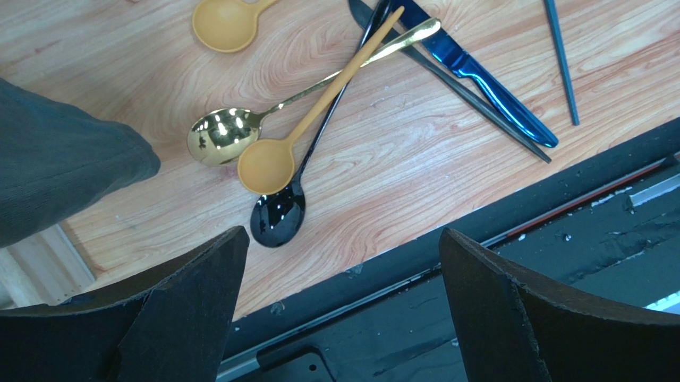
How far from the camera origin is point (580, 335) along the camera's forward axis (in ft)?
0.198

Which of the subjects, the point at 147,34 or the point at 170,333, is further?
the point at 147,34

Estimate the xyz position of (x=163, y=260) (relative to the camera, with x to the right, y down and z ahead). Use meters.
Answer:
(-0.149, 0.055, 0.282)

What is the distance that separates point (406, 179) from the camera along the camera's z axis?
0.946ft

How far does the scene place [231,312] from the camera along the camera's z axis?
12.9 cm

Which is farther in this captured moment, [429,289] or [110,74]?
[429,289]

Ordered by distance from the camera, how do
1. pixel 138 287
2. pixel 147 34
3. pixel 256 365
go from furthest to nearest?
pixel 256 365
pixel 147 34
pixel 138 287

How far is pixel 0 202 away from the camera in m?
0.117

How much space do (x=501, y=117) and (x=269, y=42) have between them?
0.194 meters

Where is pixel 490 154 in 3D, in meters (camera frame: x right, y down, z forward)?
(0.124, -0.034, 0.291)

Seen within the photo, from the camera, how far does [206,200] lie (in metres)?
0.277

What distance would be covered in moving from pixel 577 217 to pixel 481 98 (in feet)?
0.464

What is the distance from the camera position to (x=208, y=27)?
0.806ft

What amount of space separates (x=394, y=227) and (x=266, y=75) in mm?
161

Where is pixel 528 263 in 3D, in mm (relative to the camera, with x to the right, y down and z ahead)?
(165, 62, 308)

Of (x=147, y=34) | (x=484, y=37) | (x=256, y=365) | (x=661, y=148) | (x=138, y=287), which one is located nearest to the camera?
(x=138, y=287)

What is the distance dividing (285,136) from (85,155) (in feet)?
0.437

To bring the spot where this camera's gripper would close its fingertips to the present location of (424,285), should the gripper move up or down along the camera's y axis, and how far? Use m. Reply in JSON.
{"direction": "down", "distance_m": 0.062}

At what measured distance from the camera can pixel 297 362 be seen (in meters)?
0.296

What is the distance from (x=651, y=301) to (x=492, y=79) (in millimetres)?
260

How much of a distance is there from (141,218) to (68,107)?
9.7 cm

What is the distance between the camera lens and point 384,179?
28.7cm

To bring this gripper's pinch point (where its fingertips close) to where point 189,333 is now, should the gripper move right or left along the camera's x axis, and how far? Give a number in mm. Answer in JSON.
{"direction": "left", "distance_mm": 42}

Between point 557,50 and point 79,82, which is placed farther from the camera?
point 557,50

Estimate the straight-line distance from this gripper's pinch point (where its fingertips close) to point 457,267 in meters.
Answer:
0.049

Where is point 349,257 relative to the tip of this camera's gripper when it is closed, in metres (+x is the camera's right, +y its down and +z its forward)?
(0.005, 0.035, 0.146)

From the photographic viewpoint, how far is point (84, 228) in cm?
27.2
